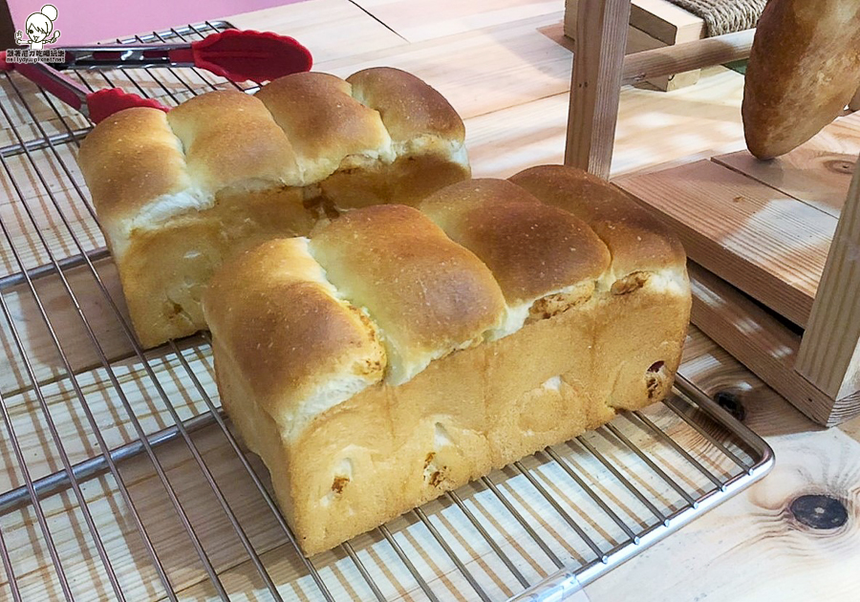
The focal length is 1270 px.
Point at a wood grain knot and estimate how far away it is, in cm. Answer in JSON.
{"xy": [819, 511], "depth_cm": 51.7}
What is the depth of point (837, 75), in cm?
59.8
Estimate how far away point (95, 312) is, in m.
0.62
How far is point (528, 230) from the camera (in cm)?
51.7
